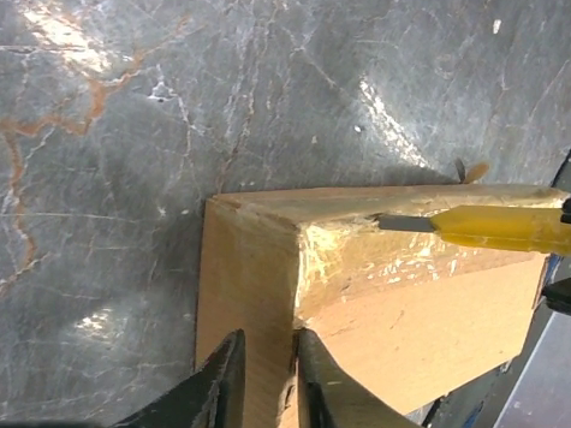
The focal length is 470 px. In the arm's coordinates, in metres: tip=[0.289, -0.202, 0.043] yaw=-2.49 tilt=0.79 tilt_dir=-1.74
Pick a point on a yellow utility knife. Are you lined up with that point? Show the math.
Yellow utility knife: pixel (476, 226)
Spot straight below the gripper: (268, 340)
Error right in the picture ~ 0.035 m
Error up in the picture ~ 0.040 m
Picture right, in the arm's axes = (cos(yaw), sin(yaw)) = (cos(-2.49), sin(-2.49)) = (-0.795, -0.606)
Picture up, in the arm's axes = (-sin(yaw), cos(yaw)) = (0.606, -0.795)
Move = error right * picture right + error up * picture up = 0.035 * (-0.795, -0.606) + 0.040 * (0.606, -0.795) = (-0.004, -0.053) m
Goal = tip + move = (0.289, -0.202) + (-0.004, -0.053) = (0.285, -0.255) m
Distance to move = sqrt((-0.004)**2 + (-0.053)**2) = 0.053 m
Lined up (within 0.02 m)? 0.053 >= 0.02, so no
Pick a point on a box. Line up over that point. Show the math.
Box: pixel (417, 313)
Spot straight below the gripper: (268, 340)
Error right in the picture ~ 0.067 m
Error up in the picture ~ -0.007 m (as if seen from straight overhead; perspective puts the point's pixel above the landing spot)
Picture right, in the arm's axes = (cos(yaw), sin(yaw)) = (cos(-2.49), sin(-2.49)) = (-0.795, -0.606)
Picture up, in the arm's axes = (-sin(yaw), cos(yaw)) = (0.606, -0.795)
Move = error right * picture right + error up * picture up = 0.067 * (-0.795, -0.606) + (-0.007) * (0.606, -0.795) = (-0.058, -0.035) m
Goal = tip + move = (0.289, -0.202) + (-0.058, -0.035) = (0.231, -0.237) m
Distance to move = sqrt((-0.058)**2 + (-0.035)**2) = 0.068 m
Lined up to begin with (within 0.02 m)? 0.068 >= 0.02, so no
